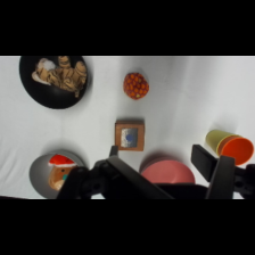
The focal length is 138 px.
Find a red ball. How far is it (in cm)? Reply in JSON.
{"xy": [136, 86], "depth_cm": 36.7}
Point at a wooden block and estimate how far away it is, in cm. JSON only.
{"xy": [130, 136], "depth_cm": 41.3}
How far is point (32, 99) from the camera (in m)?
0.430
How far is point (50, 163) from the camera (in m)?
0.418
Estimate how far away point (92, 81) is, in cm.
41.2
